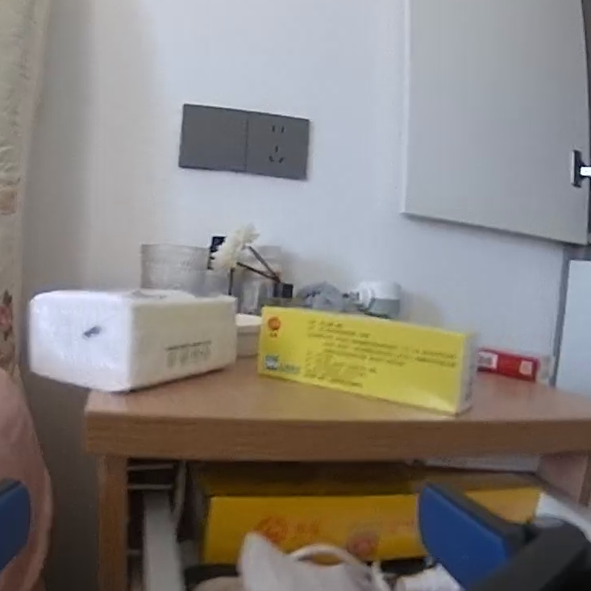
In terms of depth, which comes first from the camera: the wooden nightstand seen at 228,415 or the long yellow box seen at 394,360? -> The wooden nightstand
How wide does the hand have to open to take the white tissue pack seen at 94,339? I need it in inches. -> 2.3 in
how far between the white tissue pack seen at 94,339 and the long yellow box seen at 394,360
I need it in inches. -> 7.7 in
what is distance of the white tissue pack seen at 94,339 to the camera
I need it in inches. -> 14.2 in
